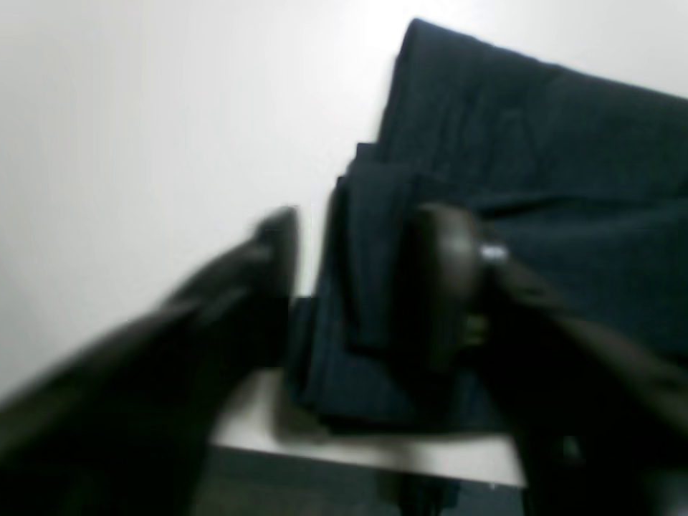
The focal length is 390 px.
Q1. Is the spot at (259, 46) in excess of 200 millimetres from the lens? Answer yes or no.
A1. no

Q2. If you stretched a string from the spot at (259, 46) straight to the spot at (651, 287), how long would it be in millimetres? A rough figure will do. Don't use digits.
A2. one hundred fifty-five millimetres

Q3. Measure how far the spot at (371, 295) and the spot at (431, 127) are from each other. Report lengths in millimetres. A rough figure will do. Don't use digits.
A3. fifty-nine millimetres

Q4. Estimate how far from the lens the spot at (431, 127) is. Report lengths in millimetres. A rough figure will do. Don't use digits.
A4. one hundred twenty-eight millimetres

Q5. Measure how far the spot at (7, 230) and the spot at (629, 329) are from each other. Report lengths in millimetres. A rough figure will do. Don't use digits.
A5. two hundred eight millimetres

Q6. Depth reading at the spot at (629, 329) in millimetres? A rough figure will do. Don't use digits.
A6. one hundred twenty-five millimetres

